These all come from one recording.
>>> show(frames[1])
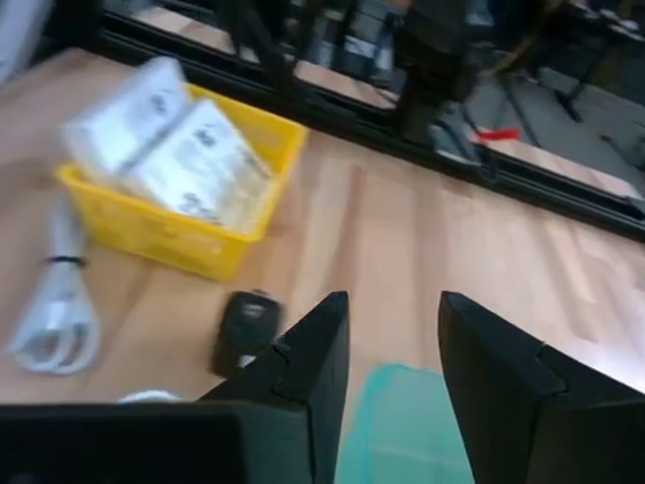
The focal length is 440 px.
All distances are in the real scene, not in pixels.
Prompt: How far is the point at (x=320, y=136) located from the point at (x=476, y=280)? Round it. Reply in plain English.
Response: It's about 23 cm.

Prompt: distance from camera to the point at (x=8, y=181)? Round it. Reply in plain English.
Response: Roughly 31 cm.

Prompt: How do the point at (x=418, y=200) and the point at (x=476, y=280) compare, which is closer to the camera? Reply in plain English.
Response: The point at (x=476, y=280) is in front.

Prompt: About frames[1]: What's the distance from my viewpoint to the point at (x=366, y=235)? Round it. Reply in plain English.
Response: Looks like 37 cm.

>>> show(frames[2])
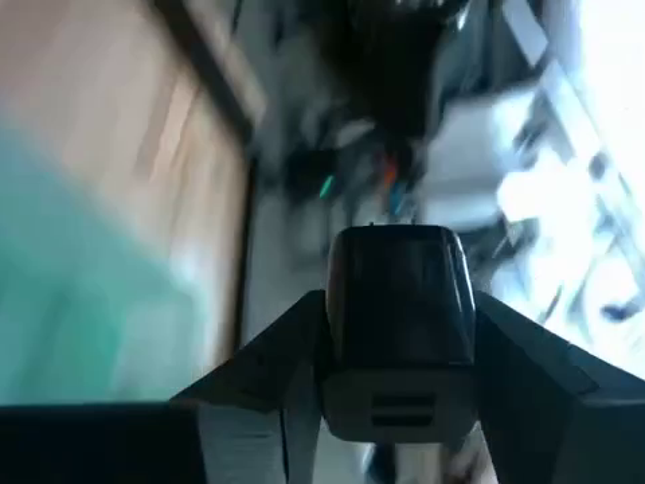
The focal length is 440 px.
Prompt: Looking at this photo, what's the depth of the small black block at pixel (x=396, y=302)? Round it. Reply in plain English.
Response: Looks like 9 cm.

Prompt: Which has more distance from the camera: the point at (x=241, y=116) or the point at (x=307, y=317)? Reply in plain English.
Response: Probably the point at (x=241, y=116).

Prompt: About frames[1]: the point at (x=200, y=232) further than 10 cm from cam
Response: yes

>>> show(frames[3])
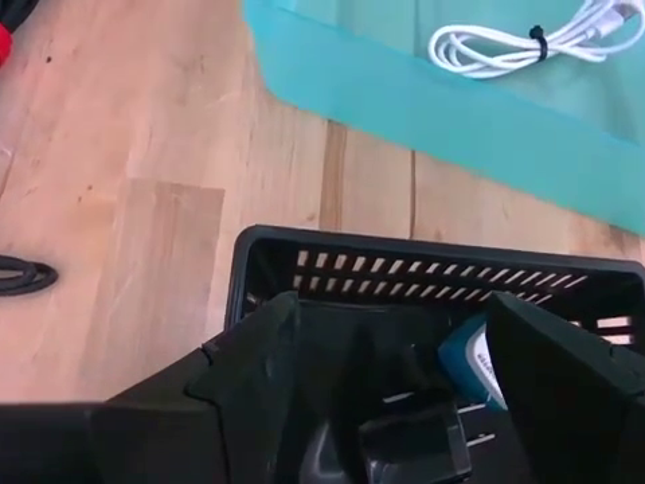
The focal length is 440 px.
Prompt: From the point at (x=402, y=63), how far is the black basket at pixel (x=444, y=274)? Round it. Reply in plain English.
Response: Best guess: 8 cm.

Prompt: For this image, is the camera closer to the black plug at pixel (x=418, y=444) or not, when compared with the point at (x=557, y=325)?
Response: no

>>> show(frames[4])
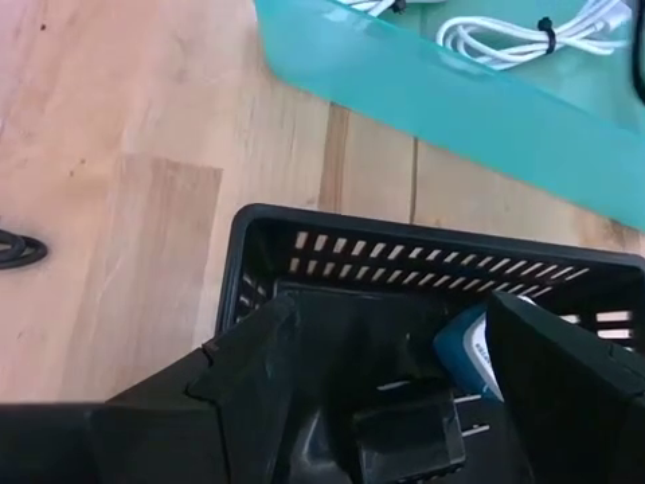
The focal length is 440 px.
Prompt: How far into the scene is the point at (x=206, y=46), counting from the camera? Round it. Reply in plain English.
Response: It's roughly 21 cm from the lens.

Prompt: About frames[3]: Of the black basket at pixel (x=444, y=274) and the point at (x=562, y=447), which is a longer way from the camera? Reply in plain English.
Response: The black basket at pixel (x=444, y=274) sits farther back.

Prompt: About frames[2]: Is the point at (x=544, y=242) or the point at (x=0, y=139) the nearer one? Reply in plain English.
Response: It's the point at (x=0, y=139).

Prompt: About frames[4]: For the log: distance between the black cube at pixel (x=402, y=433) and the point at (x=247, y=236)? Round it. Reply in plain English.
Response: approx 8 cm

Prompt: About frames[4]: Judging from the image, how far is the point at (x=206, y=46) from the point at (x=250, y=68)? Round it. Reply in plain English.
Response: It's about 2 cm.

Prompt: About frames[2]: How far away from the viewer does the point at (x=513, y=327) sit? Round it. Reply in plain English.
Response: Around 8 cm.

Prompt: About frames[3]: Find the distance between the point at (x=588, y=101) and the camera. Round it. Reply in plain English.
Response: I'd say 24 cm.

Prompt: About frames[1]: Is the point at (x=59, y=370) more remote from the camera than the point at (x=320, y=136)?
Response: no

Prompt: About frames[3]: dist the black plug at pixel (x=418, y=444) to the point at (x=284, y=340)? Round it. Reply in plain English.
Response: They're about 9 cm apart.

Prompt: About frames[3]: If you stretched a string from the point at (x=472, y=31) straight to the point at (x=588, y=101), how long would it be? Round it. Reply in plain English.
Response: Estimated: 8 cm.

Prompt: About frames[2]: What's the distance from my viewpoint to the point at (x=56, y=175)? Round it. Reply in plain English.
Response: Estimated at 33 cm.

